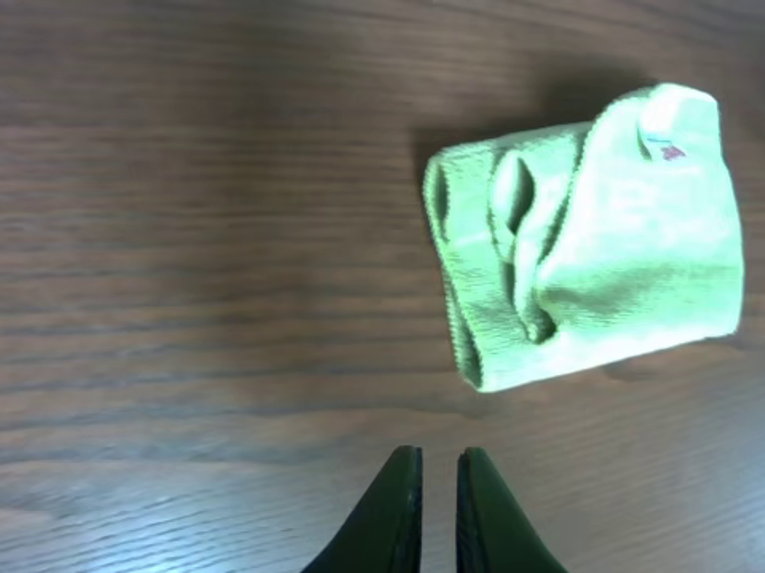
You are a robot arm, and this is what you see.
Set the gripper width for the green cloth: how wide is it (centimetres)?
10.9 cm or so.
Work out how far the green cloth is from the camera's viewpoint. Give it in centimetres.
That's 22.6 cm.
